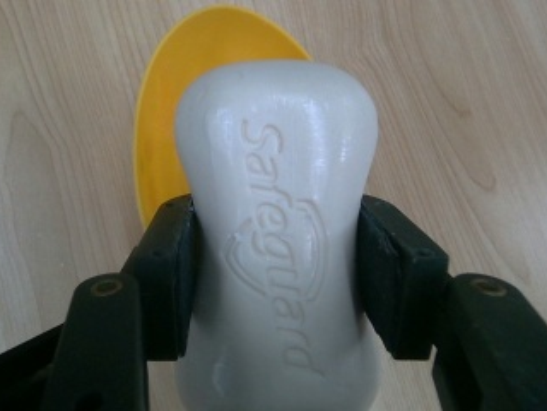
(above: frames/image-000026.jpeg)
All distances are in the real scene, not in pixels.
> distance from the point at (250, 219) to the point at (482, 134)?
About 0.179m, straight-line.
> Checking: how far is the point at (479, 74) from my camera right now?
0.216m, roughly.
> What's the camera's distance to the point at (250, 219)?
It's about 0.082m away.
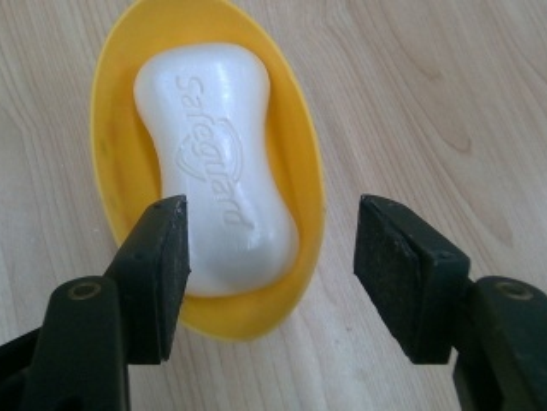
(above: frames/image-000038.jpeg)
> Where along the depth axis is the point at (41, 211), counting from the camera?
The point at (41, 211) sits about 0.166m away.
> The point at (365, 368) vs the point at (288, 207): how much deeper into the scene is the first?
Around 0.030m deeper.
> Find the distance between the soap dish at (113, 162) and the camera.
Somewhere near 0.148m.
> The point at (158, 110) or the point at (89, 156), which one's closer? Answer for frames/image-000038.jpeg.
The point at (158, 110) is in front.
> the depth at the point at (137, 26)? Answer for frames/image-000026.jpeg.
Approximately 0.184m.
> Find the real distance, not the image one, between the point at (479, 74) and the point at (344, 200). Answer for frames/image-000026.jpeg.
I'd say 0.178m.
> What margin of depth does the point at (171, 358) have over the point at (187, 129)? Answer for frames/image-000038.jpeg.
It's 0.027m deeper.
